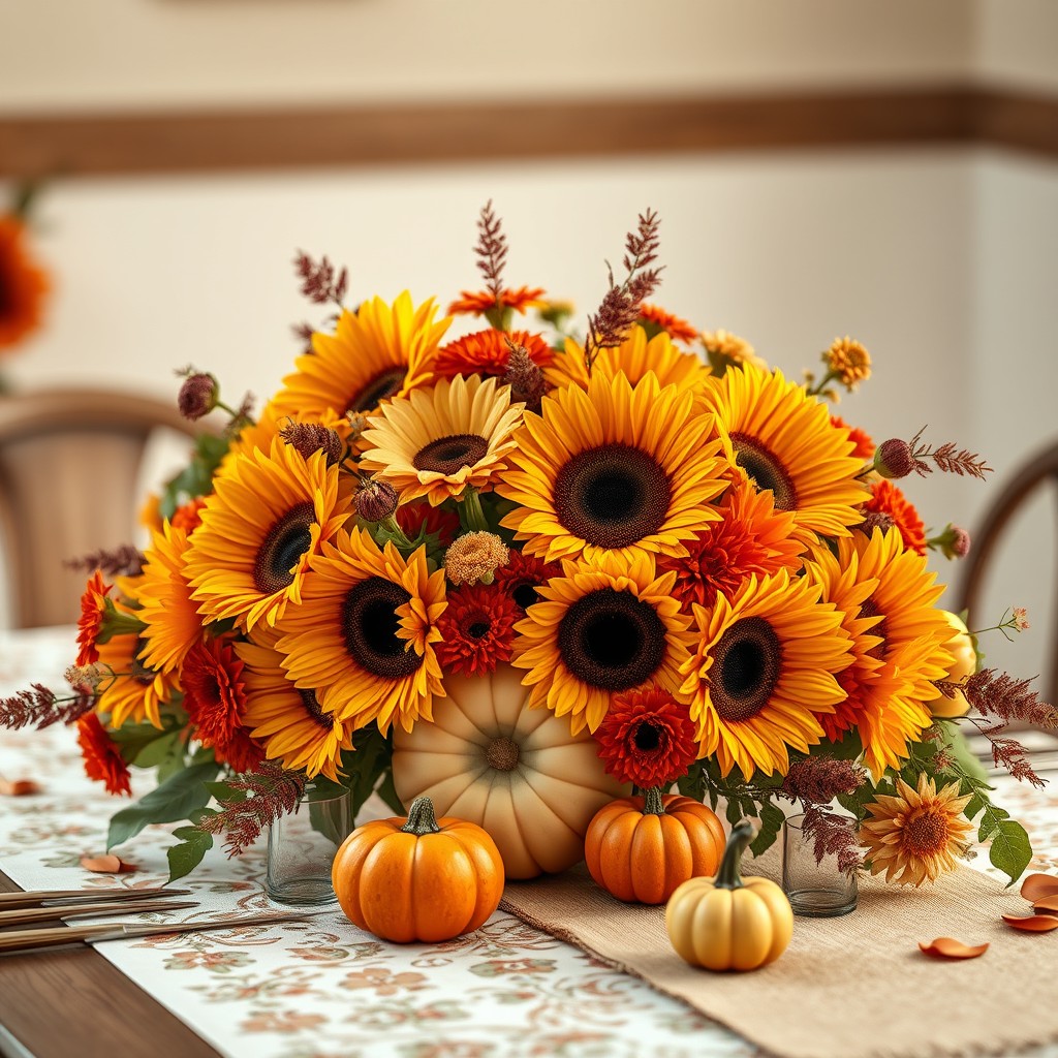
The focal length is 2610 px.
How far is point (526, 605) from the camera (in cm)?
145.6
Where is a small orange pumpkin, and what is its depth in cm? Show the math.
Location: (417, 877)
Opposite edges: (332, 877), (502, 875)
Size in the image = sqrt((502 - 332)**2 + (877 - 875)**2) = 170 px
Physical size ~ 9.1 cm
Depth = focal length * physical size / size in the image = 2610 * 9.1 / 170 = 139.7 cm
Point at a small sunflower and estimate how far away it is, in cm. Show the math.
Location: (613, 471)
Opposite edges: (500, 494), (718, 443)
Size in the image = sqrt((718 - 500)**2 + (494 - 443)**2) = 224 px
Physical size ~ 12.5 cm
Depth = focal length * physical size / size in the image = 2610 * 12.5 / 224 = 145.6 cm
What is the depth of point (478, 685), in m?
1.46
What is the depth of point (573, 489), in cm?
145.4
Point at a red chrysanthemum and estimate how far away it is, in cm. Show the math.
Location: (219, 704)
Opposite edges: (201, 643), (239, 772)
Size in the image = sqrt((239 - 201)**2 + (772 - 643)**2) = 134 px
Physical size ~ 7.7 cm
Depth = focal length * physical size / size in the image = 2610 * 7.7 / 134 = 150.0 cm
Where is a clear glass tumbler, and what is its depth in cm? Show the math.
Location: (308, 846)
Opposite edges: (284, 902), (333, 784)
Size in the image = sqrt((333 - 284)**2 + (902 - 784)**2) = 128 px
Physical size ~ 7.2 cm
Depth = focal length * physical size / size in the image = 2610 * 7.2 / 128 = 146.8 cm
